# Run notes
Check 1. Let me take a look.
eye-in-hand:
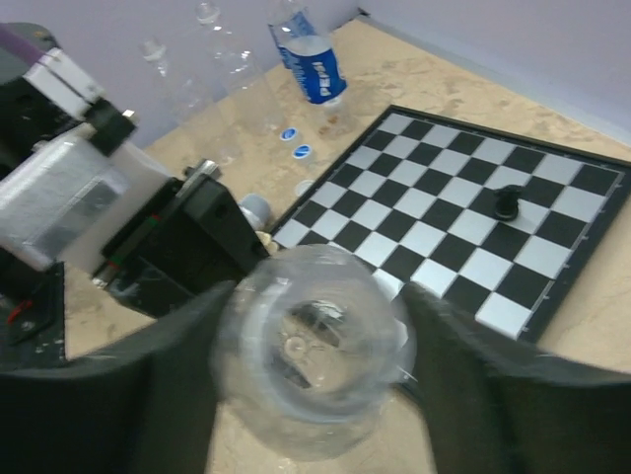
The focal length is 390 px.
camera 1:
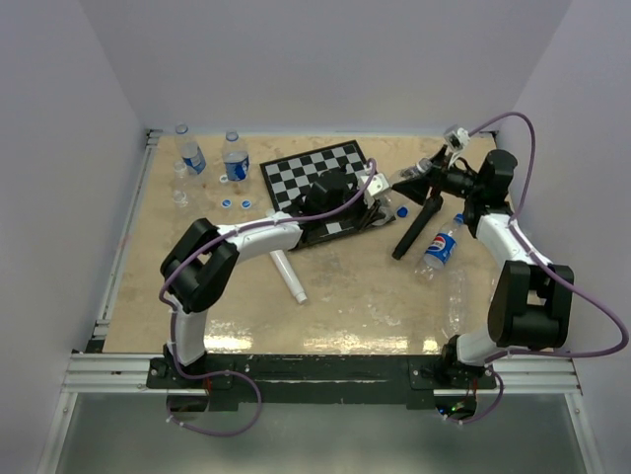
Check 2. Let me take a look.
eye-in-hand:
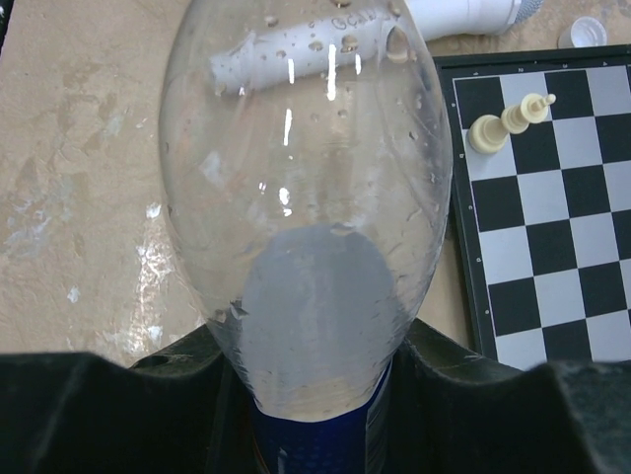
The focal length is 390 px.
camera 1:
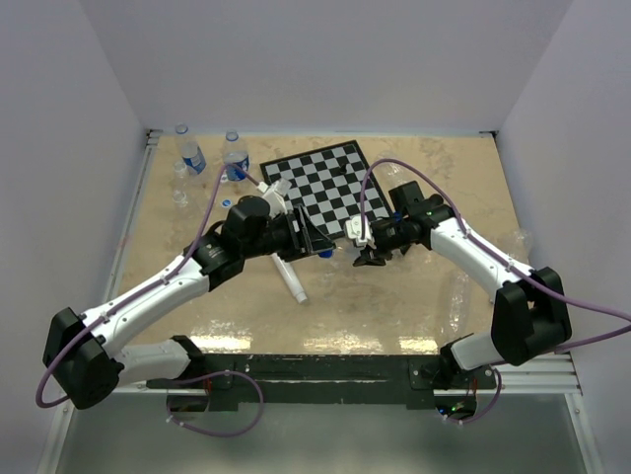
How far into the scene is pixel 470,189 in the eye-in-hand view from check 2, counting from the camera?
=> ~26.1 cm
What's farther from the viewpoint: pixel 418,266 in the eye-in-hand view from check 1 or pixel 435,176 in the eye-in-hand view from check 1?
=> pixel 435,176 in the eye-in-hand view from check 1
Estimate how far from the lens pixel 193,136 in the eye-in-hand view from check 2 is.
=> ~25.3 cm
